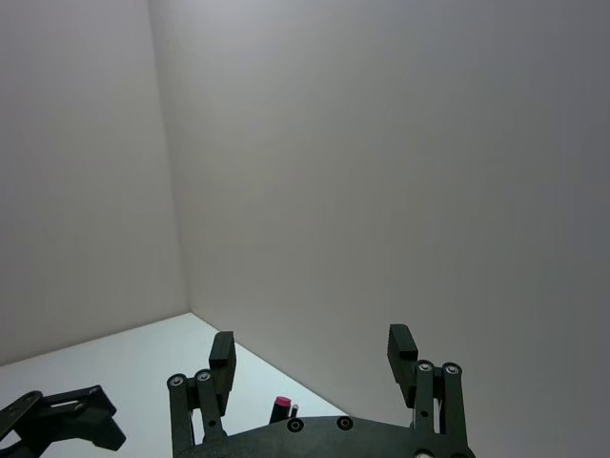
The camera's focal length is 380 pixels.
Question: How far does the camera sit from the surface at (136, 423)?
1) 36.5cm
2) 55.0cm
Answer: 2

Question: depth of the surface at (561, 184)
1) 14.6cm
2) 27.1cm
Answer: 2

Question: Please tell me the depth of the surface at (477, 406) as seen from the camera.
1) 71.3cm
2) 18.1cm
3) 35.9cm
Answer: 3

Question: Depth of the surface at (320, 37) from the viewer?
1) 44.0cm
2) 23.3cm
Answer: 1

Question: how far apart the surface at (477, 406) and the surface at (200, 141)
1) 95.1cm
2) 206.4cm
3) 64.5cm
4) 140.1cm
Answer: 3

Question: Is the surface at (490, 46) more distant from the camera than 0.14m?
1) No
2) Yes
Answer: 2

